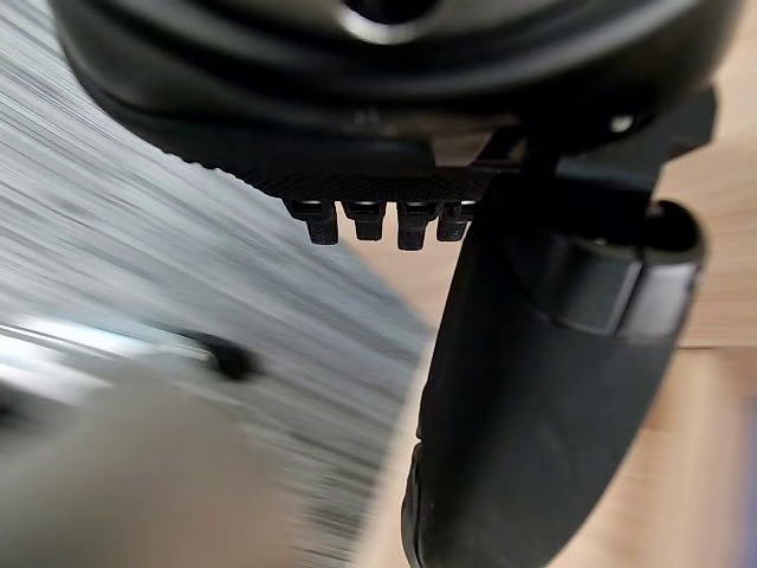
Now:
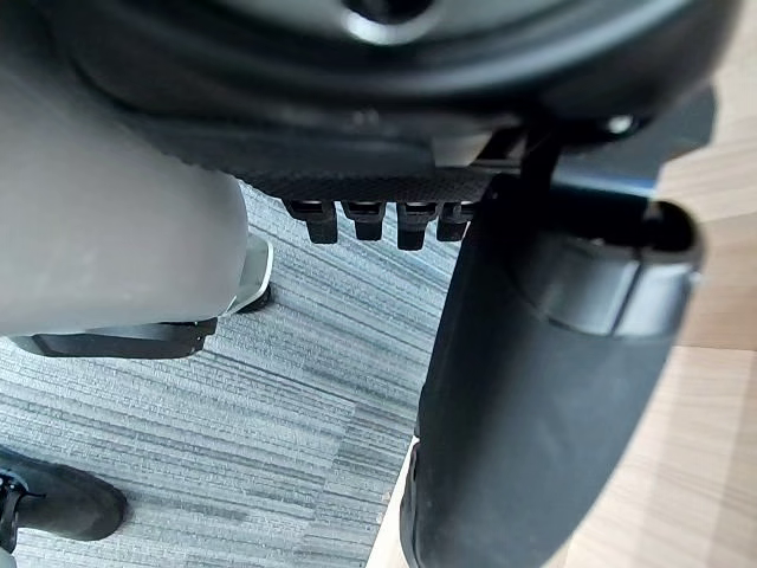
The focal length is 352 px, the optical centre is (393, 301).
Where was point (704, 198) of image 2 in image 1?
hidden
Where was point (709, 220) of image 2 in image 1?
hidden
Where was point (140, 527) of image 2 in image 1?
out of view
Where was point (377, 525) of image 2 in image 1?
out of view
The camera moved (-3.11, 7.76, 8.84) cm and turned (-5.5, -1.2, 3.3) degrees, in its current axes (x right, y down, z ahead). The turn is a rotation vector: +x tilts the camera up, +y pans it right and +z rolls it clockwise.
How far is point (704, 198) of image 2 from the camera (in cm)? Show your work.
Match in image 1: hidden, so can't triangulate
Depth ≈ 31.5 cm
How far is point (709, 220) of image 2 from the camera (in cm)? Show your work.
Match in image 1: hidden, so can't triangulate
Depth ≈ 32.9 cm
